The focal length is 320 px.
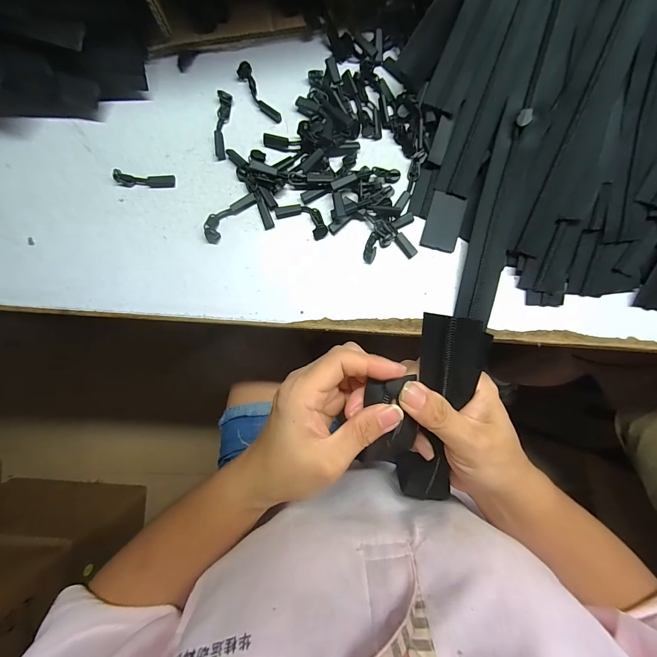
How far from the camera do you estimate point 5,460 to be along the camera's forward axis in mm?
1080

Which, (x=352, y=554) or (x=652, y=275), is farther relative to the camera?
(x=652, y=275)

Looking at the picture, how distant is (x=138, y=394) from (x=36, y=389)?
12.71 inches

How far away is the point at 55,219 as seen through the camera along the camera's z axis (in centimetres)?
30.2

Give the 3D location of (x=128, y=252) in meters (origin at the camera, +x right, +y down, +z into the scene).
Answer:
(-0.182, -0.069, 0.293)

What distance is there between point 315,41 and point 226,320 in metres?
0.272

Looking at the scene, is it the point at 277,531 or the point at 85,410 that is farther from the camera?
the point at 85,410

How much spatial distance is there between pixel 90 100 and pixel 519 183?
0.378 m

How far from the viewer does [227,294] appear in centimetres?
28.9

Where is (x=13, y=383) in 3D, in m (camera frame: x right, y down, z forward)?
(-0.990, 0.174, 1.008)

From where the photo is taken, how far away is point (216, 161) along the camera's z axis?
0.972ft

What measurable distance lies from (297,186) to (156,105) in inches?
6.11

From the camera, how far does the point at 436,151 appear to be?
282 millimetres

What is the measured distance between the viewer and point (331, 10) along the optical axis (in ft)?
0.948

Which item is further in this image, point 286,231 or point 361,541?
point 286,231

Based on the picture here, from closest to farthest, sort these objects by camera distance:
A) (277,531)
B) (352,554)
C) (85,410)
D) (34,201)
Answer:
1. (352,554)
2. (277,531)
3. (34,201)
4. (85,410)

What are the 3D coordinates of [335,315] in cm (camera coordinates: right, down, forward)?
(0.6, -1.2, 28.5)

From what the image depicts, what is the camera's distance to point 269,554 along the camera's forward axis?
0.198m

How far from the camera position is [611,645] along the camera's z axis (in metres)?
0.161

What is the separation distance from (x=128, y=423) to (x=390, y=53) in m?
1.493

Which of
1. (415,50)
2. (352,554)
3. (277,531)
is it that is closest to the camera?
(352,554)

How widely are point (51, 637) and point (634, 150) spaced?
521mm

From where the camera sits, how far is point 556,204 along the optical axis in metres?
0.252
